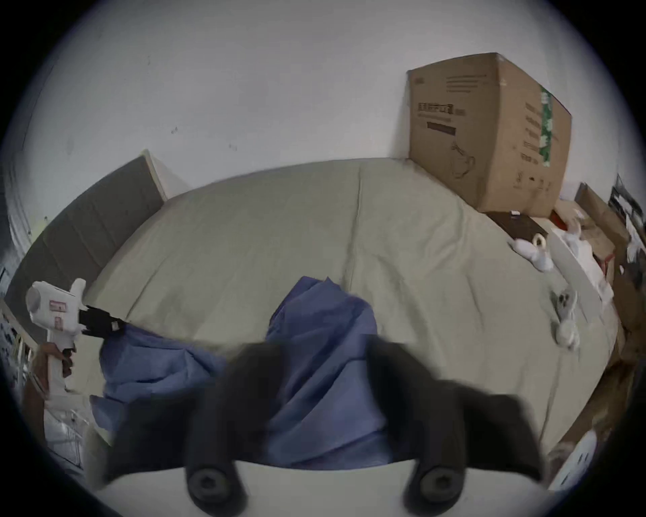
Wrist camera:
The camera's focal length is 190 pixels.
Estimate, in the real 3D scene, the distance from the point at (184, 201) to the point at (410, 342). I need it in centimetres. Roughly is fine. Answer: Somewhere around 107 centimetres.
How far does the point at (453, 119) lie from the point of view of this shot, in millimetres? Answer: About 431 millimetres.
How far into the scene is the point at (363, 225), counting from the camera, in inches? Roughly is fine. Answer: The camera is 16 inches from the point at (363, 225).
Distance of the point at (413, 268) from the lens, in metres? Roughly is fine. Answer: The camera is 0.30 metres from the point at (413, 268).
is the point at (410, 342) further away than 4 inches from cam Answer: Yep.
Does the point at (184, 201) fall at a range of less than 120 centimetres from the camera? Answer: Yep.
